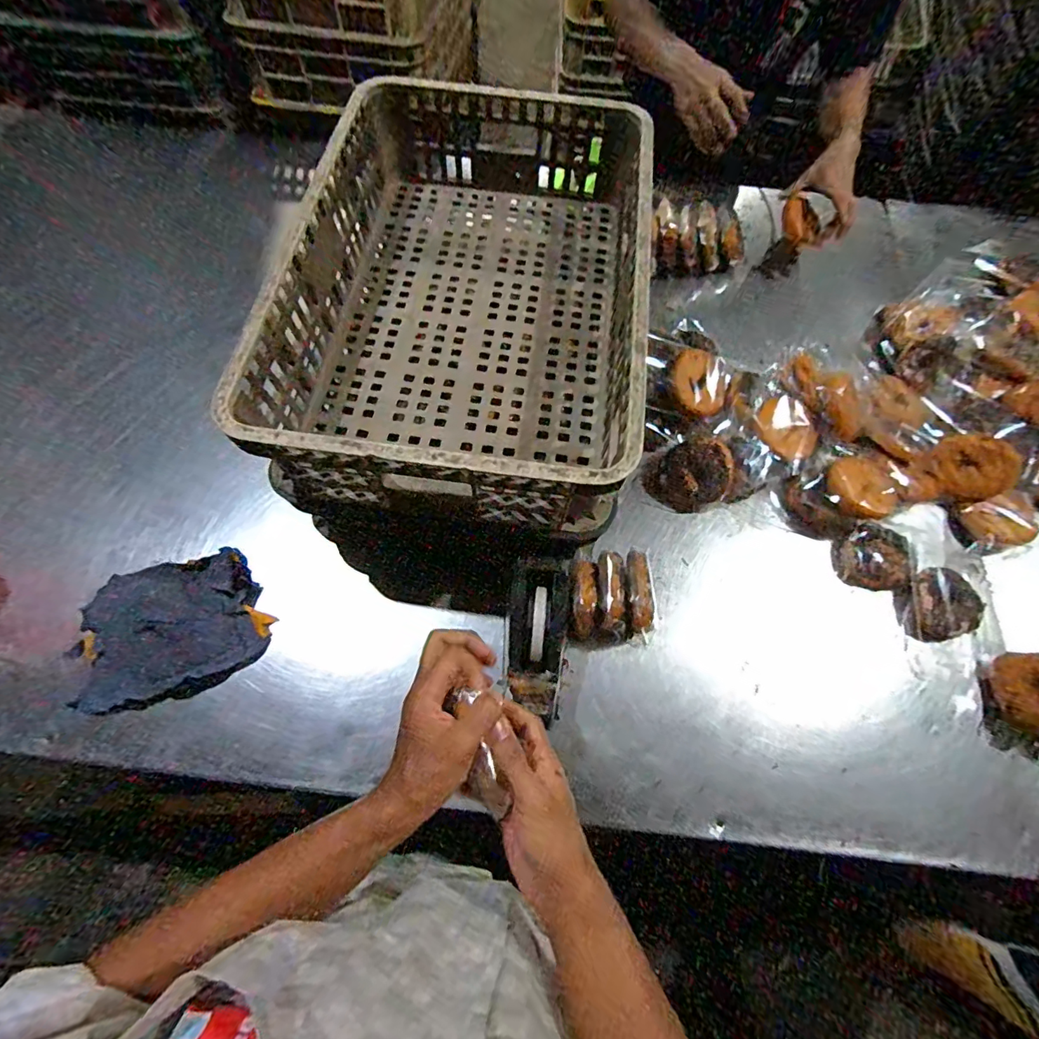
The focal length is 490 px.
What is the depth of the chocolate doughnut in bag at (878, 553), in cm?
68.9
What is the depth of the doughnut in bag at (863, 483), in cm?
68.7
